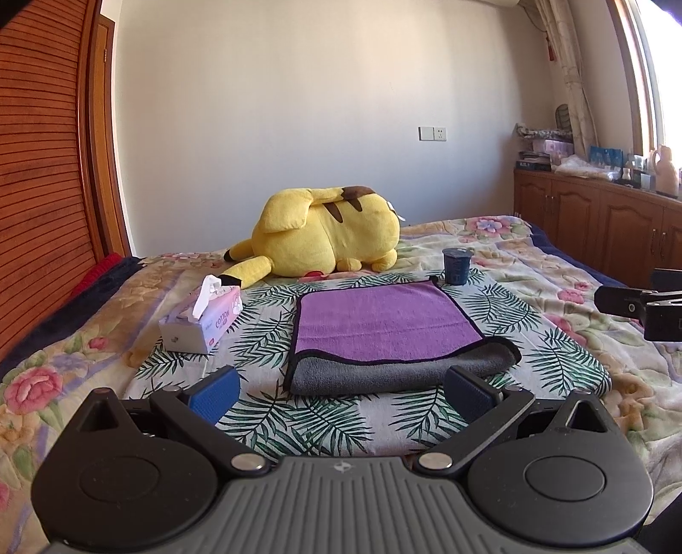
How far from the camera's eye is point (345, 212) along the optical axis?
792mm

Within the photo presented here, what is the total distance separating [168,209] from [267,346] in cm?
162.8

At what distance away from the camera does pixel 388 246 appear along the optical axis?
0.81m

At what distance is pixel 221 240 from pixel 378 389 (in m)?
1.68

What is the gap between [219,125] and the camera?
150.3 centimetres

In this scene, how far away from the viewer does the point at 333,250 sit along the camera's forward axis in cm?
79.7

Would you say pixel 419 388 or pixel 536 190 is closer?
pixel 419 388

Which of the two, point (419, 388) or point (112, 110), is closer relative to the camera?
point (419, 388)

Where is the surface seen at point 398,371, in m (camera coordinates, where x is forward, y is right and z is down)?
(0.370, 0.065, 0.092)

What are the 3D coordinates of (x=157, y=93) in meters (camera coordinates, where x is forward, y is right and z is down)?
(1.349, -1.106, -1.195)

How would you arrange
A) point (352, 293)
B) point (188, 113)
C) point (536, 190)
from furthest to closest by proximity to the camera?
point (536, 190) > point (188, 113) > point (352, 293)

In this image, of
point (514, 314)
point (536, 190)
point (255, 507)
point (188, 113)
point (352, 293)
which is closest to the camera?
point (255, 507)

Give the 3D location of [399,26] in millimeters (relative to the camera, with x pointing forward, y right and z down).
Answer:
(1347, 325, -1585)

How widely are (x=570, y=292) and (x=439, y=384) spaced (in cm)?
49.7

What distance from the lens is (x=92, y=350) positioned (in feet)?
1.47

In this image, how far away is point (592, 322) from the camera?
0.48m

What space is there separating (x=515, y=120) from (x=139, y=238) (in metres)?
2.55

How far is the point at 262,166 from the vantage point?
1.64 metres

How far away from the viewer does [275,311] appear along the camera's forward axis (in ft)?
1.90

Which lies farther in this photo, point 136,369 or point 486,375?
point 136,369

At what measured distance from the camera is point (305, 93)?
4.895 feet

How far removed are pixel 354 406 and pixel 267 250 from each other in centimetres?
51.2

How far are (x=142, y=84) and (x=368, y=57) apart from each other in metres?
1.36
